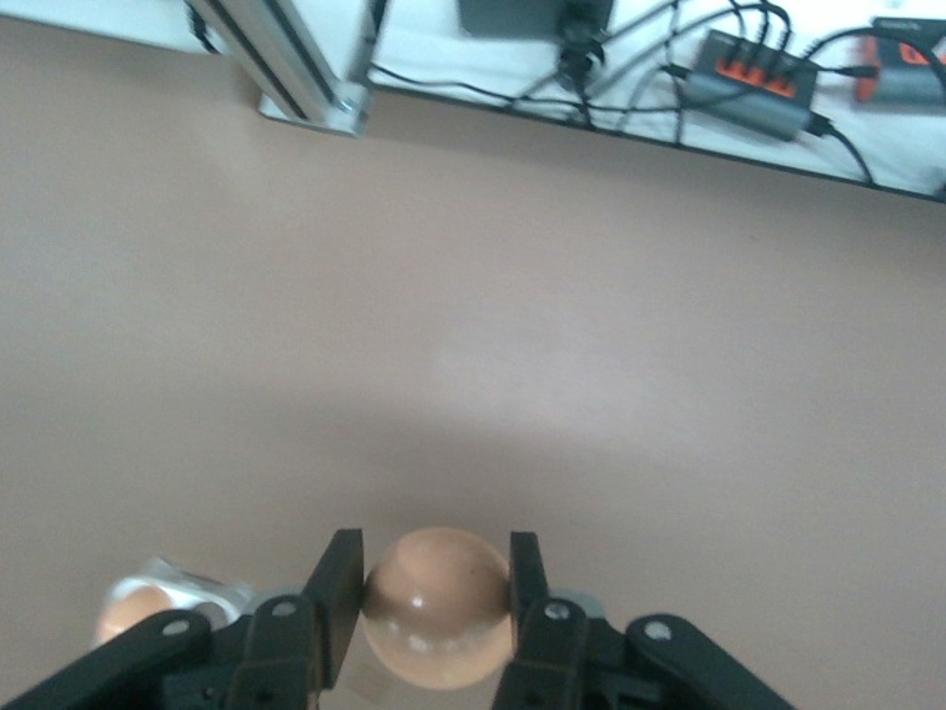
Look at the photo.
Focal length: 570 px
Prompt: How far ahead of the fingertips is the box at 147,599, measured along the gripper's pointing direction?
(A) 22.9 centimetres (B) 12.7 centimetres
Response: (A)

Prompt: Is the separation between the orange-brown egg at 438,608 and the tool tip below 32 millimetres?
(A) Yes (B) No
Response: (A)

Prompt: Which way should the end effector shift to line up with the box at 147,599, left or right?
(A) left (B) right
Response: (A)

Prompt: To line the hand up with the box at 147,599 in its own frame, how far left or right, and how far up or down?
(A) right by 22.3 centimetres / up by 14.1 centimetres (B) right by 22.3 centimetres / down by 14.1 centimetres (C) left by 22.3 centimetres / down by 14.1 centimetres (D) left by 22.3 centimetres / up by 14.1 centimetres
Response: (C)

